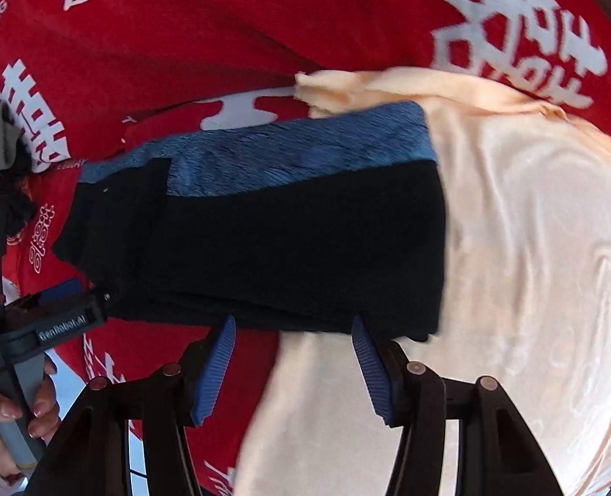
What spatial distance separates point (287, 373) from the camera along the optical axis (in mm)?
175

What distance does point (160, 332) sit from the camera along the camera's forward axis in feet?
0.745

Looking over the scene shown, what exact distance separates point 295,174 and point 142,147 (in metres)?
0.241

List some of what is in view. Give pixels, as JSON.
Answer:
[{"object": "peach cloth", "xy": [534, 238]}]

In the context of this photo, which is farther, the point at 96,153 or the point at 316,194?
the point at 96,153

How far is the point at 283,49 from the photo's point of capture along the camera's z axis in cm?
18.6

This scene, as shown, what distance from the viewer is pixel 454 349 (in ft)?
0.498

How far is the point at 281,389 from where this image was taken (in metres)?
0.173

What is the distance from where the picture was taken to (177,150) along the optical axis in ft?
0.785

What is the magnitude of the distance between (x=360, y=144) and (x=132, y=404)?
0.187m

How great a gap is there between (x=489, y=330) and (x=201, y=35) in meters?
0.338

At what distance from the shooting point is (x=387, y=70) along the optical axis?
18.5cm

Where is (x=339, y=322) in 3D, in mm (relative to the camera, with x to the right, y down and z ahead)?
(22, 47, 162)

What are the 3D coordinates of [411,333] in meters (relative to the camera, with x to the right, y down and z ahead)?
(0.066, 0.053, 0.148)

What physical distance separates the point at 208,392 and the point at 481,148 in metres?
0.252

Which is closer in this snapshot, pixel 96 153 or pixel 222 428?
pixel 222 428

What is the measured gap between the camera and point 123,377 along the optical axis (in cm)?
23.7

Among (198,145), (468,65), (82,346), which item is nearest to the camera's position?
(468,65)
